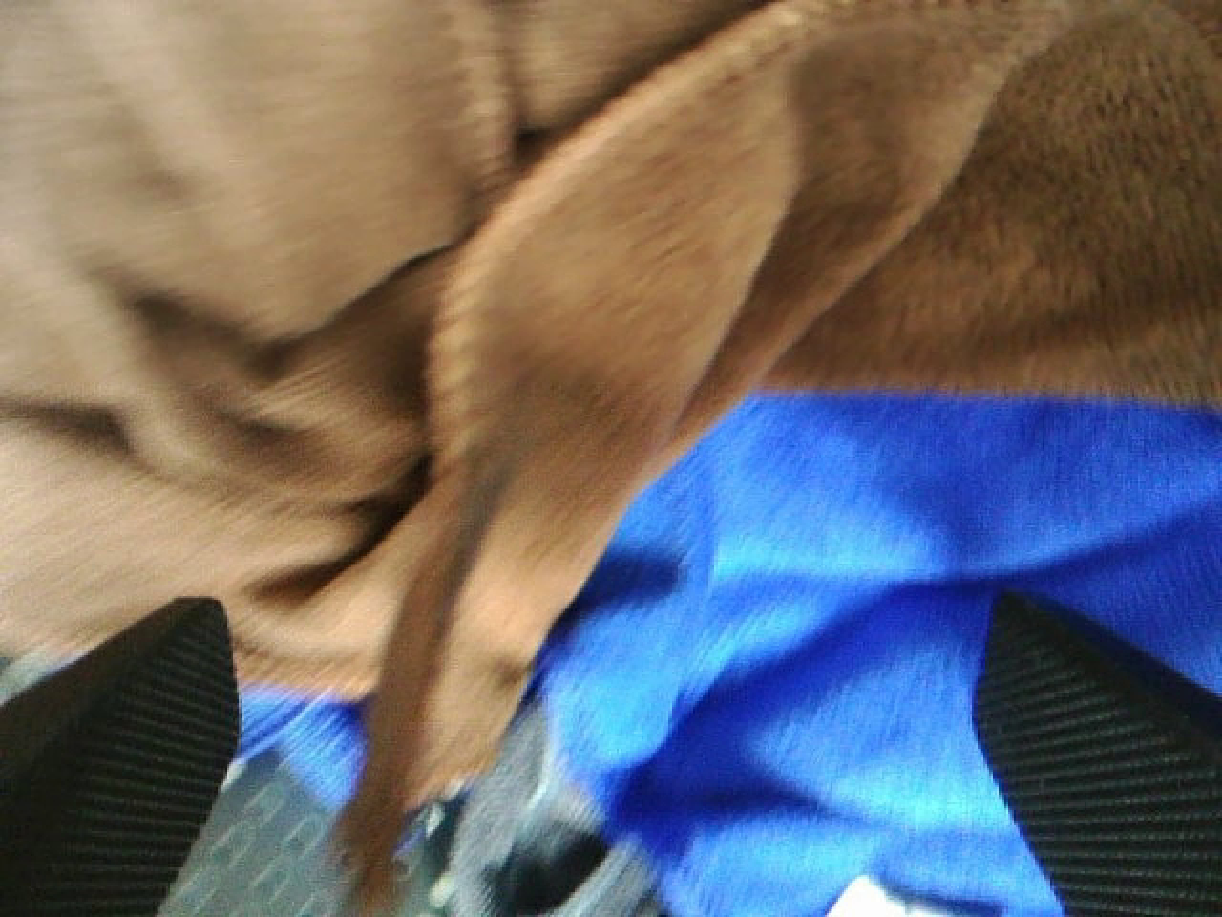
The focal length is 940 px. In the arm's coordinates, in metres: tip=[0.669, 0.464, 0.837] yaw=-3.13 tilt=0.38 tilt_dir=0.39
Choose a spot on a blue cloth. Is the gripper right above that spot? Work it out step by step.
Blue cloth: pixel (757, 673)
Going straight down, the gripper lands at: (679, 520)
Offset right in the image ≈ 0.015 m
Offset up in the image ≈ -0.031 m
Image right, in the arm's axes = (cos(yaw), sin(yaw)) = (cos(-3.13), sin(-3.13)) = (-1.000, -0.012)
Image up, in the arm's axes = (-sin(yaw), cos(yaw)) = (0.012, -1.000)
Move = offset right · image right + offset up · image up = 0.015 · (-1.000, -0.012) + (-0.031) · (0.012, -1.000) = (-0.015, 0.031) m
Goal = tip + move = (0.669, 0.464) + (-0.015, 0.031) = (0.654, 0.495) m
Length of the move = √((-0.015)² + 0.031²) = 0.034 m
Lined up (within 0.02 m)? 0.034 ≥ 0.02, so no
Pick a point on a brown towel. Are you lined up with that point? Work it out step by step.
Brown towel: pixel (579, 172)
Going straight down, the gripper lands at: (679, 520)
Offset right in the image ≈ -0.009 m
Offset up in the image ≈ 0.059 m
Image right, in the arm's axes = (cos(yaw), sin(yaw)) = (cos(-3.13), sin(-3.13)) = (-1.000, -0.012)
Image up, in the arm's axes = (-sin(yaw), cos(yaw)) = (0.012, -1.000)
Move = offset right · image right + offset up · image up = -0.009 · (-1.000, -0.012) + 0.059 · (0.012, -1.000) = (0.010, -0.059) m
Goal = tip + move = (0.669, 0.464) + (0.010, -0.059) = (0.679, 0.405) m
Length of the move = √(0.010² + (-0.059)²) = 0.060 m
Lined up (within 0.02 m)? 0.060 ≥ 0.02, so no
